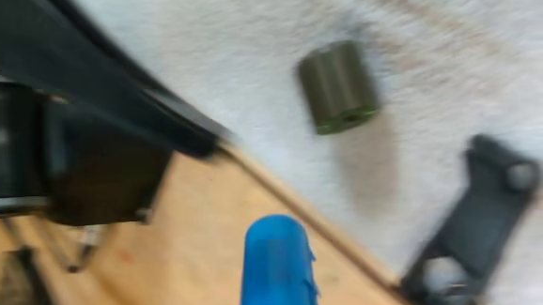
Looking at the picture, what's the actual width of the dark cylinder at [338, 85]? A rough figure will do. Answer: Approx. 0.04 meters.
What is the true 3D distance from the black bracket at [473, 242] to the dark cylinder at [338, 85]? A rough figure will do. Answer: Approx. 0.11 meters.
